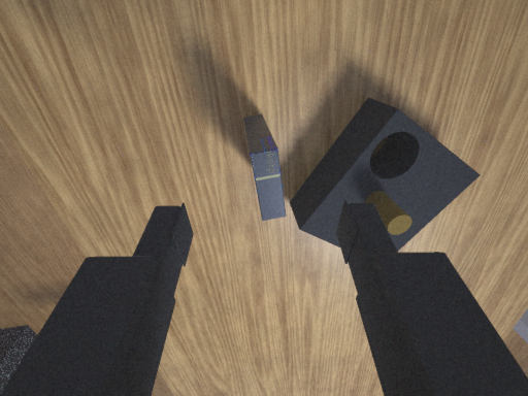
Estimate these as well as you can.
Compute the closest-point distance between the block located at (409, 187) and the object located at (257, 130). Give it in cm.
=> 4.3 cm.
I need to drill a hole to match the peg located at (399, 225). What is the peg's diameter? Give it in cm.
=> 2.0 cm.
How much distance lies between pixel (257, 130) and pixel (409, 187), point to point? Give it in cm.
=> 14.9 cm.
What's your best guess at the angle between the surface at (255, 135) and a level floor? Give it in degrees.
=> 90°.
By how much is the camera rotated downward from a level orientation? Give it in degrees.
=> 58°.
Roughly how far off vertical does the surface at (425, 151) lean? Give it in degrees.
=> 90°.
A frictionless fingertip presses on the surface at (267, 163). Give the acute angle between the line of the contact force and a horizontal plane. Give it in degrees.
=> 90°.
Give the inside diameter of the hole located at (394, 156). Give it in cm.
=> 4.2 cm.
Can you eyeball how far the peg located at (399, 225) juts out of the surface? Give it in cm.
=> 3.8 cm.
